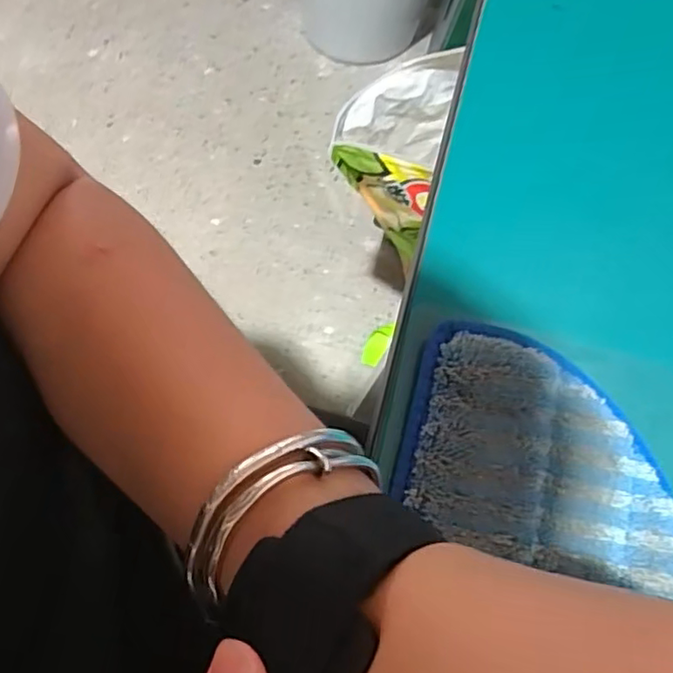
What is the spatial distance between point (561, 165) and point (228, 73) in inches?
34.70

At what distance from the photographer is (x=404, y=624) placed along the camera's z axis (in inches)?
4.83

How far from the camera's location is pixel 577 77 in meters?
0.51

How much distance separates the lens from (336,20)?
1.24 meters

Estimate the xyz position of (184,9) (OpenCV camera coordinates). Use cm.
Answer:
(-34.3, -69.6, 127.0)

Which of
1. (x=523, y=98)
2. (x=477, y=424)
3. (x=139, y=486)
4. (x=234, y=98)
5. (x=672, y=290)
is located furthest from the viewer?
(x=234, y=98)

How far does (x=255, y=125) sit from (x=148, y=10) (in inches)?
15.32

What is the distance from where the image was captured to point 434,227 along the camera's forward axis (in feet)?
2.24

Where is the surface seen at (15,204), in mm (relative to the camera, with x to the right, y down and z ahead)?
(-132, -54, 223)

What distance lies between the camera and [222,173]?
1186mm

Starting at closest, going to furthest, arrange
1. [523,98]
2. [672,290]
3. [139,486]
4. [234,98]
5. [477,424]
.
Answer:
1. [139,486]
2. [477,424]
3. [523,98]
4. [672,290]
5. [234,98]

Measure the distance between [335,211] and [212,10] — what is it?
543mm

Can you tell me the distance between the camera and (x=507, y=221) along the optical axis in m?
0.65

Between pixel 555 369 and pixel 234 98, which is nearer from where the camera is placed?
pixel 555 369

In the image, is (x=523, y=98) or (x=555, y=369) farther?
(x=523, y=98)

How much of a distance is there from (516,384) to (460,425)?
0.093ft

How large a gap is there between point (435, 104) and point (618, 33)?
26.6 cm

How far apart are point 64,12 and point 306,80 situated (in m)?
0.63

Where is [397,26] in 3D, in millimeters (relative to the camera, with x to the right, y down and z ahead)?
(85, -573, 1203)

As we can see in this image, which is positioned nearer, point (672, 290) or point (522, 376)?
point (522, 376)

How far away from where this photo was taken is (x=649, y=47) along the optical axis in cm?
47.9

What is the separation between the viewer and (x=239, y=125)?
3.996 feet

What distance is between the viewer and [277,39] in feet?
4.22
